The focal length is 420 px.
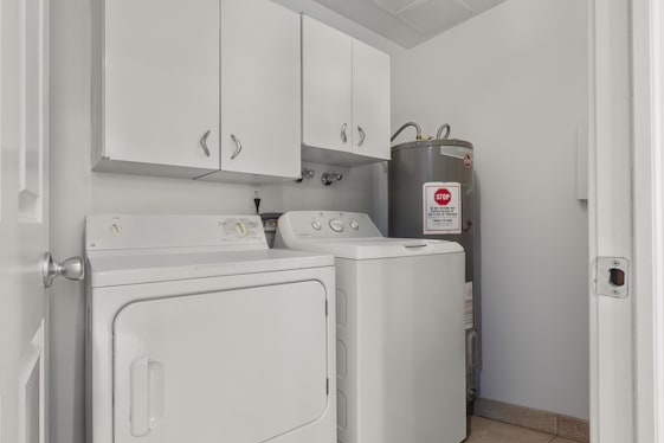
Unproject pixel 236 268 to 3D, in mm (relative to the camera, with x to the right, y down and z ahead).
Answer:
(-310, 152, 1359)

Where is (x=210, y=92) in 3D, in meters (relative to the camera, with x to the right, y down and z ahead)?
(-0.49, -0.51, 1.68)

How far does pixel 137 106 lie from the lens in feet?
4.94

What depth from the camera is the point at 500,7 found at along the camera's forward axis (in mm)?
2487

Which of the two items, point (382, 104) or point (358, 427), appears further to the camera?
point (382, 104)

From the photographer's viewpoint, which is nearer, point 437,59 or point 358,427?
point 358,427

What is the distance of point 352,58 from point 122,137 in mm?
1256

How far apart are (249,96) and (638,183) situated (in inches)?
61.3

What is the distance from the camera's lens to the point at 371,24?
2716 mm

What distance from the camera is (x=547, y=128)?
231 cm

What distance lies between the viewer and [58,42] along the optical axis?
5.43 ft

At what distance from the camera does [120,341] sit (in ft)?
3.75

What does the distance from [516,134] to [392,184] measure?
78 cm

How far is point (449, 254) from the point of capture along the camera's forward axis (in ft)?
6.56

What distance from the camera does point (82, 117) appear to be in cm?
170

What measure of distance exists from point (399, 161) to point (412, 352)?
1.09 meters

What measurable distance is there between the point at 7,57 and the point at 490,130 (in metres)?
2.51

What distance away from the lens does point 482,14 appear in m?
2.56

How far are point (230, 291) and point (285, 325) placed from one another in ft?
0.82

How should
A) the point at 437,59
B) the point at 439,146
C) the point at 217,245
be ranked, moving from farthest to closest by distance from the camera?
the point at 437,59
the point at 439,146
the point at 217,245

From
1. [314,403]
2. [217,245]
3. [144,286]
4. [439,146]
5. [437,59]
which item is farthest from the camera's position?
[437,59]

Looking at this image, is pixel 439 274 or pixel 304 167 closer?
pixel 439 274

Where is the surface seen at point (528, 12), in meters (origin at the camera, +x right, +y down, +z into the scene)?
(1.12, -1.19, 2.37)
